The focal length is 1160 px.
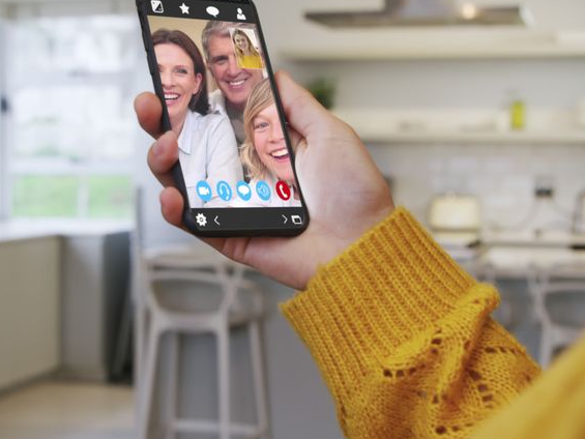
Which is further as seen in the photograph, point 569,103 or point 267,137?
point 569,103

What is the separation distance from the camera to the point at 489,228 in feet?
22.6

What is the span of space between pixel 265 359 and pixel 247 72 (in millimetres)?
3722

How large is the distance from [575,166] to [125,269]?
2.71 metres

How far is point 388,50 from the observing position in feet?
22.3

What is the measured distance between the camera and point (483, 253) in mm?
5609

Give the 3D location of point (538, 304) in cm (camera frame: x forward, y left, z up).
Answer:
(445, -92, -32)

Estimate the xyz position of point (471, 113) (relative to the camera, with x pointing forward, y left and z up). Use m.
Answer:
(6.99, -1.06, 0.63)

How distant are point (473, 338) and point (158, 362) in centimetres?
424

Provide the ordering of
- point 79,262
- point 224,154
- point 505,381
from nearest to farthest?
point 505,381, point 224,154, point 79,262

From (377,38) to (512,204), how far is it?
1.26 metres

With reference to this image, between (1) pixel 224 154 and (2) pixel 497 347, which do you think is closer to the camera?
(2) pixel 497 347

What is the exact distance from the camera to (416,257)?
860mm

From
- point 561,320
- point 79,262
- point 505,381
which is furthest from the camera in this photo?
point 79,262

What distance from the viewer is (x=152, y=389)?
15.8 ft

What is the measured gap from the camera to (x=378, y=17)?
5714 millimetres

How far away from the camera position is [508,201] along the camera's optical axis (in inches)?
273

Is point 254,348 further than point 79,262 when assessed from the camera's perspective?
No

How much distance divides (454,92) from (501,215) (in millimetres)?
786

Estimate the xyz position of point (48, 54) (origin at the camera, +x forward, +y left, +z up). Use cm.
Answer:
(734, 156, 106)

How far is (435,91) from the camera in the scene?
7.05 meters

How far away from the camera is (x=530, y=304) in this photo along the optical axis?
4.63m

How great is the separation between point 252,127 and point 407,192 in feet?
19.6
